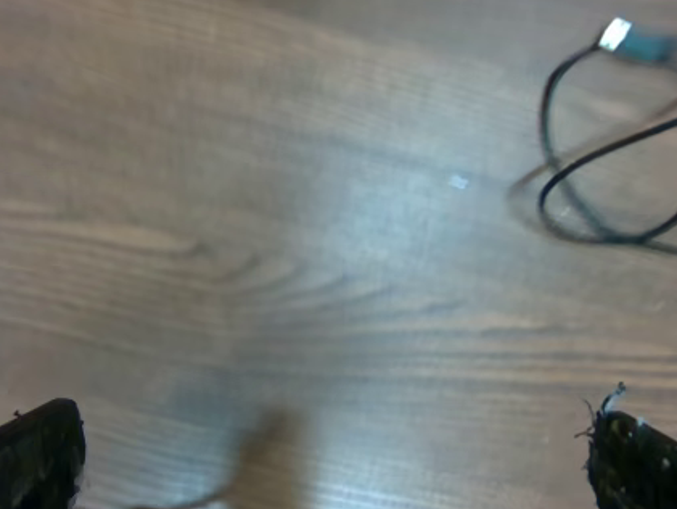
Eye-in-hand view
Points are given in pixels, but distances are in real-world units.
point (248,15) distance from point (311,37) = 0.045 metres
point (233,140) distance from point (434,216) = 0.147 metres
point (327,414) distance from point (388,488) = 0.068 metres
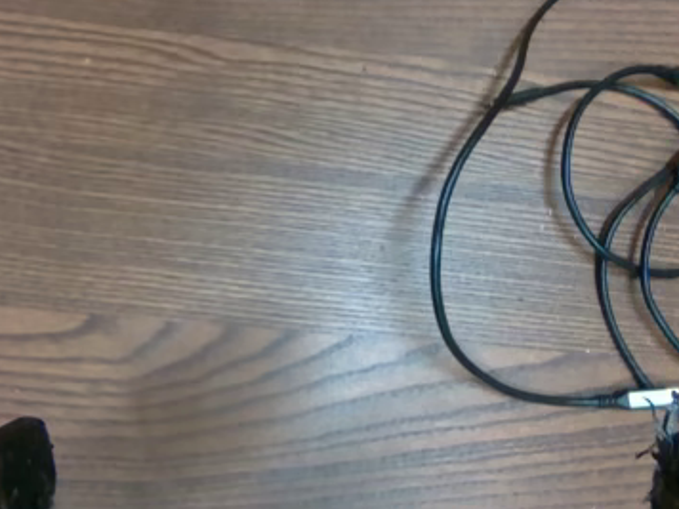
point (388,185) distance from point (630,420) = 0.184 metres
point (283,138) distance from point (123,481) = 0.195 metres
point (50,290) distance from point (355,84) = 0.198 metres
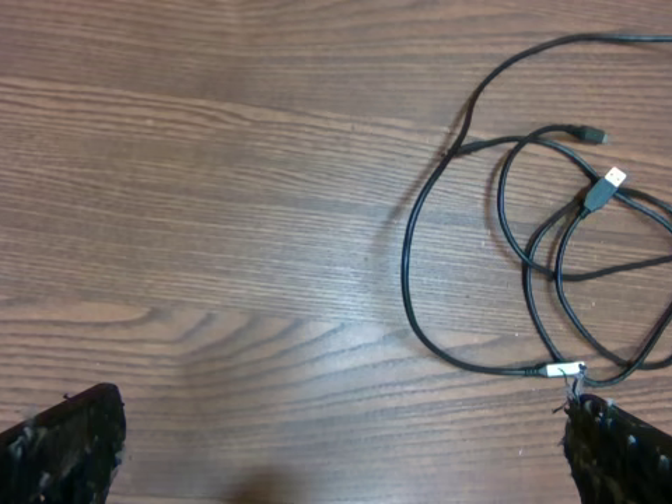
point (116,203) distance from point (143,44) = 0.131 metres
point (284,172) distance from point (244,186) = 0.032 metres
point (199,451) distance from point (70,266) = 0.155 metres
